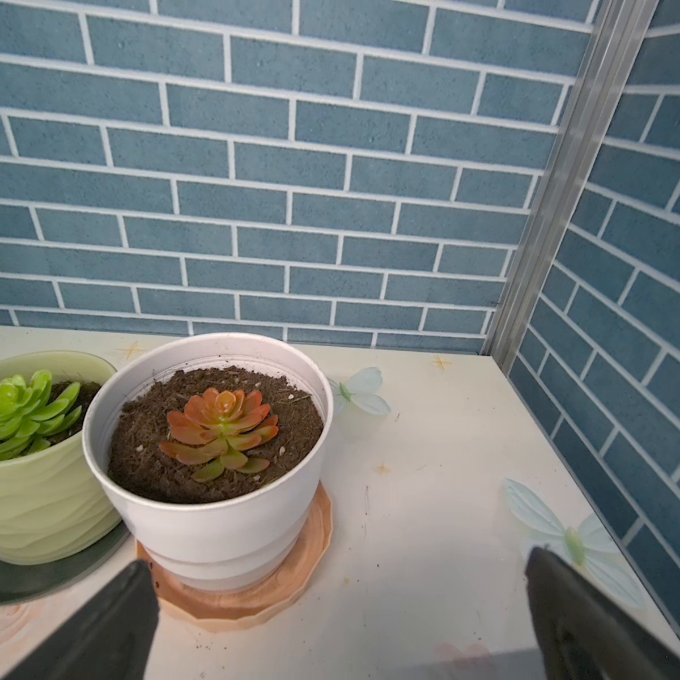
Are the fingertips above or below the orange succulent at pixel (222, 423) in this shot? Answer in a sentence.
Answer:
The fingertips appear below the orange succulent at pixel (222, 423) in the shot.
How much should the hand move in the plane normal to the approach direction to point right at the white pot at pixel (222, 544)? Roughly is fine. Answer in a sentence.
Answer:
To line the gripper up with the white pot at pixel (222, 544) in its own frame, it should move 5 cm left and 7 cm down.
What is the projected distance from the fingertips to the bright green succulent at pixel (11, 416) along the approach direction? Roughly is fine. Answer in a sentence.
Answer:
In the pointing direction, the distance still to close between the jaws and the bright green succulent at pixel (11, 416) is 12 cm.
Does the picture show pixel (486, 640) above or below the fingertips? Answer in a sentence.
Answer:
Pixel (486, 640) appears below the fingertips in the picture.
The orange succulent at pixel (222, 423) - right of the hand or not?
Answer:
Nope.
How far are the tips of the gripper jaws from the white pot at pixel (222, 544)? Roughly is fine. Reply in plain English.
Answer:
Straight-line range from the fingertips to the white pot at pixel (222, 544): 11 cm.
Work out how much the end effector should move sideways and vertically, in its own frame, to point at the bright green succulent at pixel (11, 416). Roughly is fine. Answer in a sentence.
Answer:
To center the bright green succulent at pixel (11, 416) on the tool axis, the gripper moves 19 cm left and 5 cm down.
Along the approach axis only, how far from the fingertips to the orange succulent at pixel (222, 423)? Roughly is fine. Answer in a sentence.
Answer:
Looking down the gripper's axis, the fingertips are behind the orange succulent at pixel (222, 423) by 11 cm.
